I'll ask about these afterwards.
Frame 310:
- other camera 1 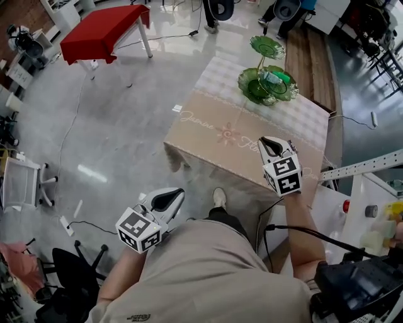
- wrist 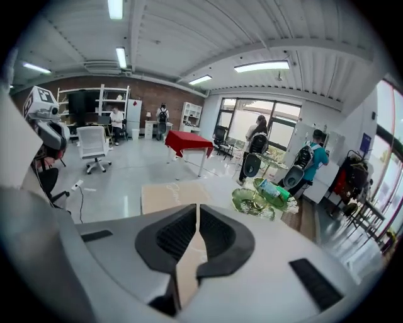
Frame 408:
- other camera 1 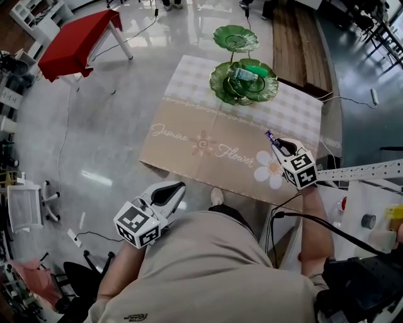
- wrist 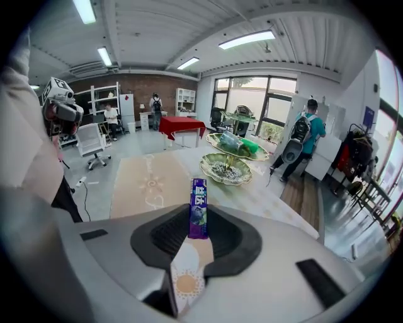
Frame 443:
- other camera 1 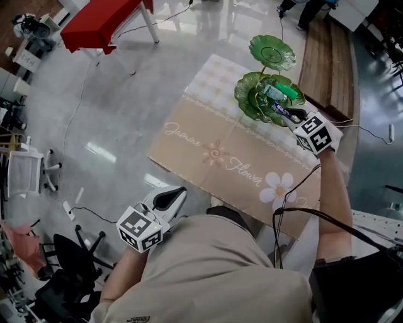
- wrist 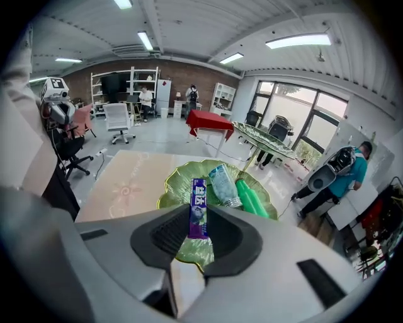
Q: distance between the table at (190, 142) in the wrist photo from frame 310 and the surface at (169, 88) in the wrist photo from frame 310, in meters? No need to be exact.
It's about 4.0 metres.
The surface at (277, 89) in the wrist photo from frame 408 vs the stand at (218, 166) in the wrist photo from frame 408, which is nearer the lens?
The stand at (218, 166) in the wrist photo from frame 408 sits closer.
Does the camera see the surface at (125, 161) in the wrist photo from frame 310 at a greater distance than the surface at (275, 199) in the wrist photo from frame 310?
Yep.
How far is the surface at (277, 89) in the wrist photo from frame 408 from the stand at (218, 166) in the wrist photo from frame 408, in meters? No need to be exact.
Close to 3.6 metres.
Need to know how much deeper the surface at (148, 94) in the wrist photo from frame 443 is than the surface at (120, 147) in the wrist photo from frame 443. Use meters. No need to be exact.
I'd say 1.0 metres.
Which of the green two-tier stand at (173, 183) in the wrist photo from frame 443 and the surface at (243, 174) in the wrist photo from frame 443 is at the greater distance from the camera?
The surface at (243, 174) in the wrist photo from frame 443, by depth.
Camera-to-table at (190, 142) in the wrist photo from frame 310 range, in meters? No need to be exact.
Roughly 1.5 metres.
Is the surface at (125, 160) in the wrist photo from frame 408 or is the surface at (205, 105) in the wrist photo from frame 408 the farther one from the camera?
The surface at (205, 105) in the wrist photo from frame 408 is farther.
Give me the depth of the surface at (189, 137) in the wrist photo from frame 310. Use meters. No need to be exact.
The surface at (189, 137) in the wrist photo from frame 310 sits about 1.7 metres away.
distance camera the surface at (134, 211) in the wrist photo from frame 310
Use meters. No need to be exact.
Somewhere near 1.0 metres.
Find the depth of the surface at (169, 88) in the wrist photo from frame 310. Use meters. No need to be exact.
3.7 metres.
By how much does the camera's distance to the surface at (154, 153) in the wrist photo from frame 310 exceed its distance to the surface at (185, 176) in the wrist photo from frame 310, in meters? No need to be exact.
Close to 0.7 metres.
